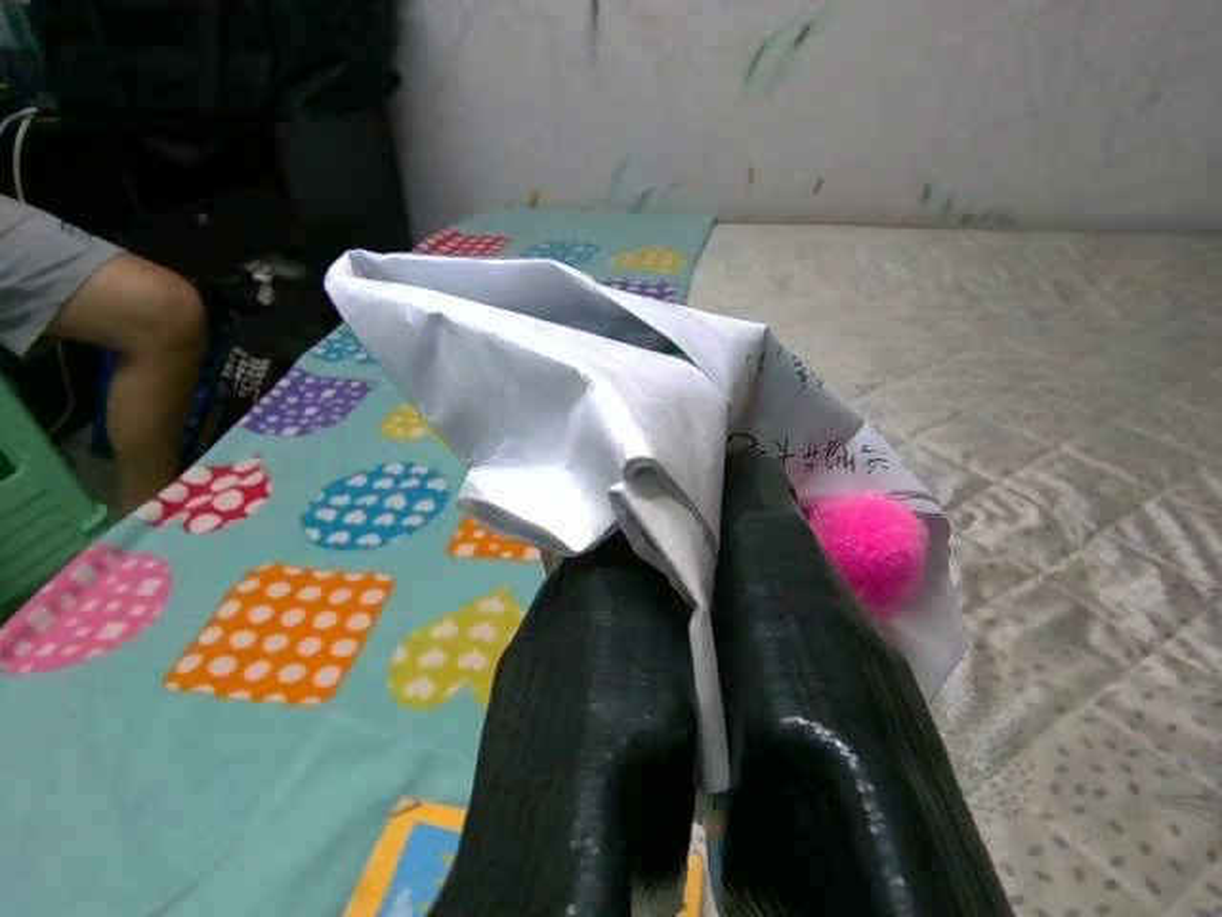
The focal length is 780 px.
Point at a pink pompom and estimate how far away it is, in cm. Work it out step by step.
Pixel: (871, 547)
Edges: (844, 495), (914, 595)
Apparent span = √((914 − 844)² + (595 − 495)²) = 122 px
Physical span ≈ 1.6 cm
Depth = focal length × physical span / apparent span = 780 × 1.6 / 122 = 10.2 cm
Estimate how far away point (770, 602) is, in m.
0.06
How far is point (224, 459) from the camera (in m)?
0.78
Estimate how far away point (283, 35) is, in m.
1.01
